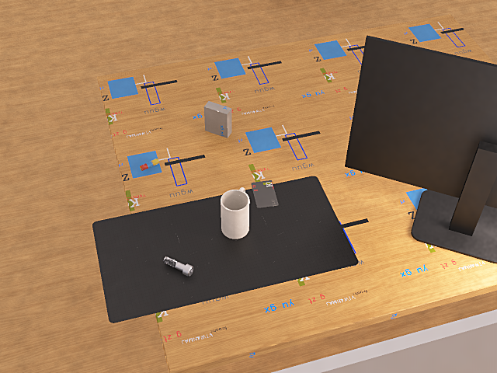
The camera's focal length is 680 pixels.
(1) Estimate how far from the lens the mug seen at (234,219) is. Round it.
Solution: Its depth is about 1.5 m.
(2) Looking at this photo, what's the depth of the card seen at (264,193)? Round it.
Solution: Maybe 1.7 m.
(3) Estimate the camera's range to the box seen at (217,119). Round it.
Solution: 1.8 m, roughly.
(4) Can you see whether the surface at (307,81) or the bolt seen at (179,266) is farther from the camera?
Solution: The farther one is the surface at (307,81).
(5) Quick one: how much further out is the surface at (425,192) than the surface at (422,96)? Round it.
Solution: About 0.3 m further away.
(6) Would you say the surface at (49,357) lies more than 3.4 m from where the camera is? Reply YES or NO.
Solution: NO
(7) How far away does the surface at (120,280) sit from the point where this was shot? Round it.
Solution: Maybe 1.5 m.
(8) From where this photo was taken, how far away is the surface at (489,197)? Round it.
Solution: Somewhere near 1.5 m.
